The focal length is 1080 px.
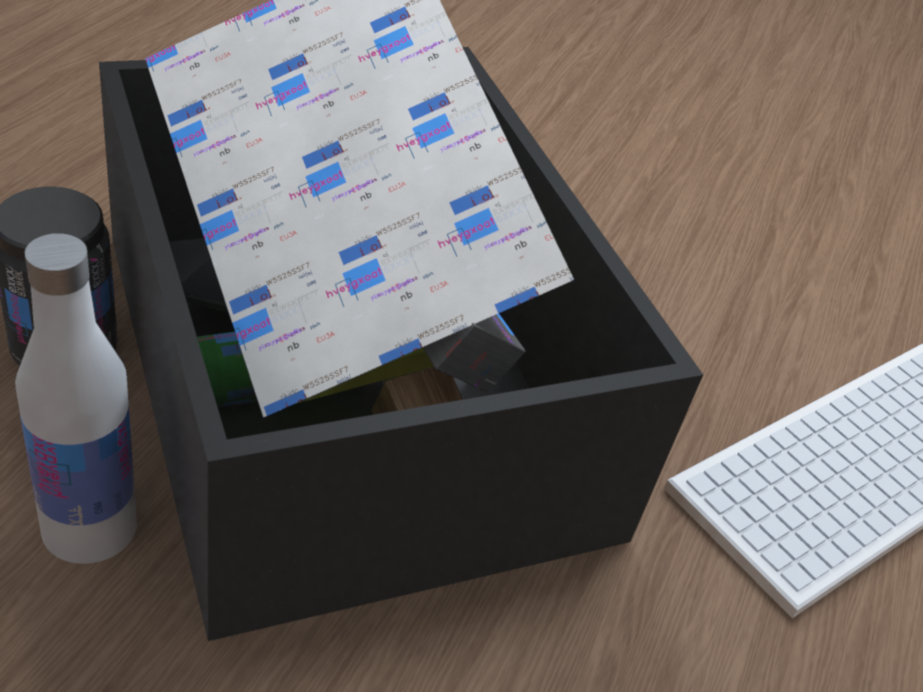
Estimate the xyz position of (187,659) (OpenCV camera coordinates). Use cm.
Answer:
(-16.6, 18.9, 65.6)

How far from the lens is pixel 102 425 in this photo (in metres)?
0.617

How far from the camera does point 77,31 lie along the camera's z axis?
1.164 meters

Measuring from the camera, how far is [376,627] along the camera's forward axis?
0.692m

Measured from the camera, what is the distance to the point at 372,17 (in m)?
0.760

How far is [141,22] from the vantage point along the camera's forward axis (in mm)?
1199

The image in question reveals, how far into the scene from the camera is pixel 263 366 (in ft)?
2.249

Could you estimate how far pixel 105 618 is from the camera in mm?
667

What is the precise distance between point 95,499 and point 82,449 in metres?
0.048

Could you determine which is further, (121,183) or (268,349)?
(121,183)

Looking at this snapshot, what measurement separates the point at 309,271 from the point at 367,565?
7.51 inches

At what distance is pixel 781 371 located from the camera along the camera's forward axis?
3.077 feet

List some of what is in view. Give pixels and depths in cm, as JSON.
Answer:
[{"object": "bottle", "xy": [75, 412], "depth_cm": 60.0}]

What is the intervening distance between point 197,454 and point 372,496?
103 mm

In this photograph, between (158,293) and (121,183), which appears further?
(121,183)

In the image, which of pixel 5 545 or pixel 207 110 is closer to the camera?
pixel 5 545

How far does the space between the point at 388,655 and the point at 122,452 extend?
0.206 metres

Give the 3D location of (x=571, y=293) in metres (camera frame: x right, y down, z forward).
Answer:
(0.079, -0.038, 0.780)
